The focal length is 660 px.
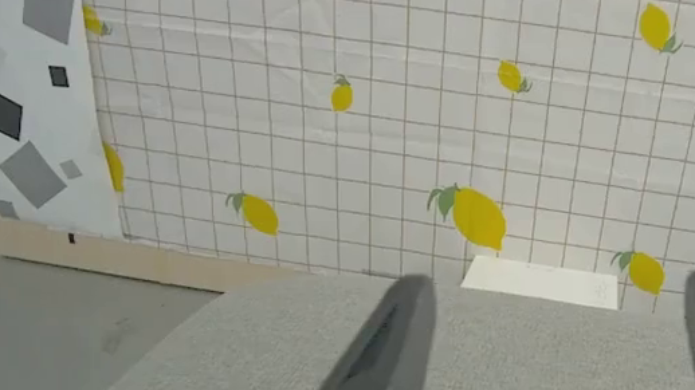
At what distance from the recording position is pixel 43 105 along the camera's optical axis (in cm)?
116.3

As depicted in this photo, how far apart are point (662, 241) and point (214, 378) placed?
711 millimetres

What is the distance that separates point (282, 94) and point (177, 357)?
0.64 metres

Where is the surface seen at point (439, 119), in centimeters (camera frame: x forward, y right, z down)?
(94.2, 12.8, -10.8)

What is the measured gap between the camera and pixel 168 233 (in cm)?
118.1

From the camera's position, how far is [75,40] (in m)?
1.10

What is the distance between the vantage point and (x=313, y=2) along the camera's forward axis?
949 mm

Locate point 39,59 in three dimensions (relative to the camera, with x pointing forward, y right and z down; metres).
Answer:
(1.131, -0.439, -0.196)

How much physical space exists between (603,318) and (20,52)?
3.296ft

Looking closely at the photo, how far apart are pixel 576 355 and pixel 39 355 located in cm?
92.7

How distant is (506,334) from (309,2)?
0.66 m

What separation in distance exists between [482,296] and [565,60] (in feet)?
1.64

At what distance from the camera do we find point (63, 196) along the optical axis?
4.009 feet

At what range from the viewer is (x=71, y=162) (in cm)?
118.8

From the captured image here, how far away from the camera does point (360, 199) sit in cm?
103.1

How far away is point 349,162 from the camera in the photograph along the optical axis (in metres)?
1.02

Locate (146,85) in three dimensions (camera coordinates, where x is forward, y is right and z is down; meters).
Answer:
(1.086, -0.282, -0.159)

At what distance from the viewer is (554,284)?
0.90 meters
